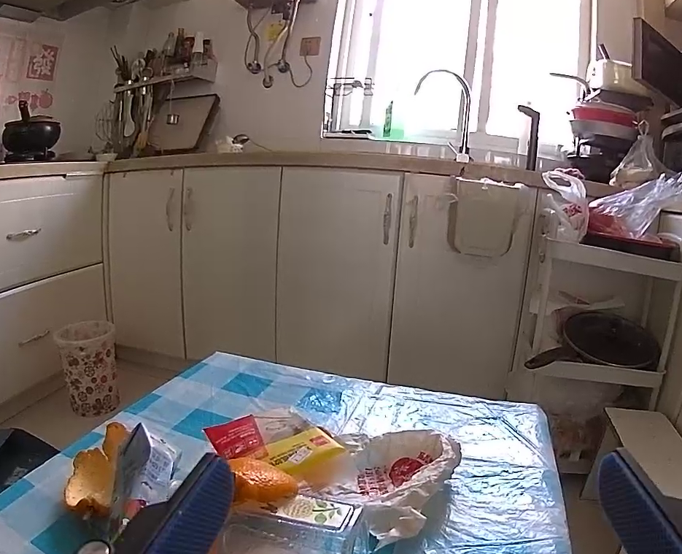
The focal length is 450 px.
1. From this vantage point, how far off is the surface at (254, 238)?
55 inches.
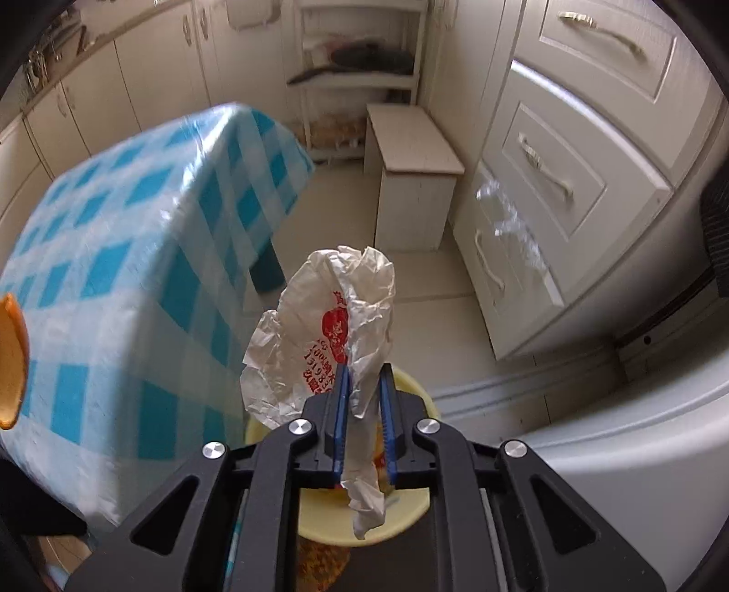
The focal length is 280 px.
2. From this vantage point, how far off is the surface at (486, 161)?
18 inches.
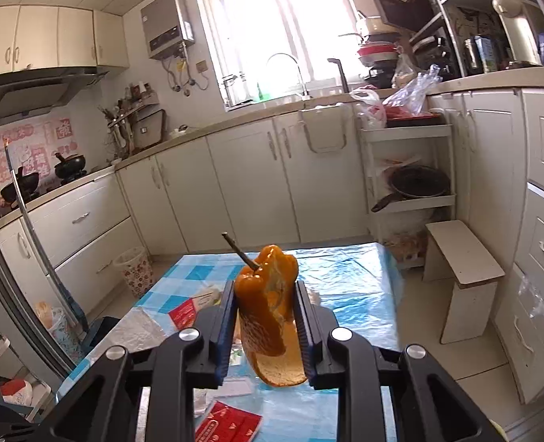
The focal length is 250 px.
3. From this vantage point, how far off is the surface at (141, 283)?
49 inches.
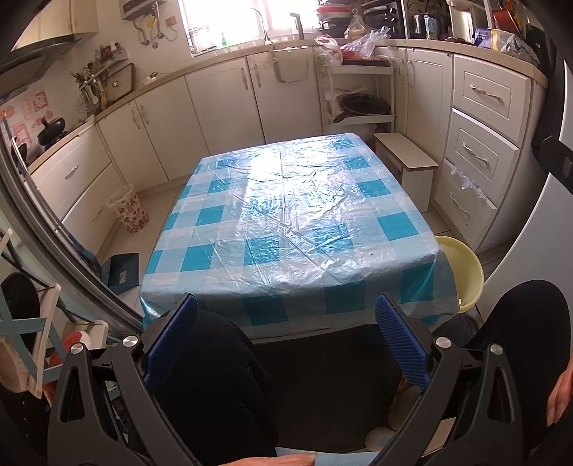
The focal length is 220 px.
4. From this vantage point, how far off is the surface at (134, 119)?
41 inches.
